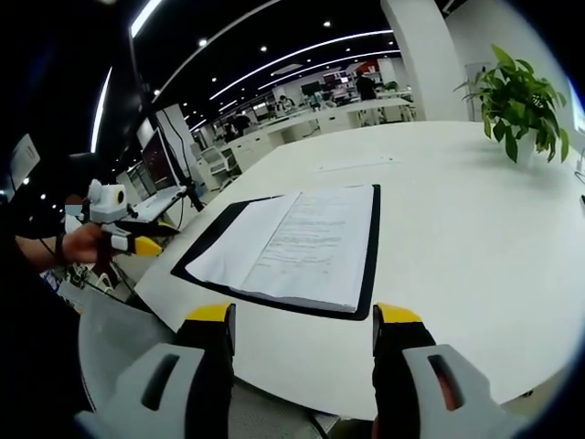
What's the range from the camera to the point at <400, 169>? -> about 44.9 centimeters
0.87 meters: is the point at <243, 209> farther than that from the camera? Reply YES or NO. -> NO
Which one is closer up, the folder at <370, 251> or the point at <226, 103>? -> the folder at <370, 251>
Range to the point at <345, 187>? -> about 46.8 centimeters
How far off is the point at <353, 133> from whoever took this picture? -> about 92.7 centimeters
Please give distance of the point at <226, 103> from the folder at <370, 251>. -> about 647.8 centimeters
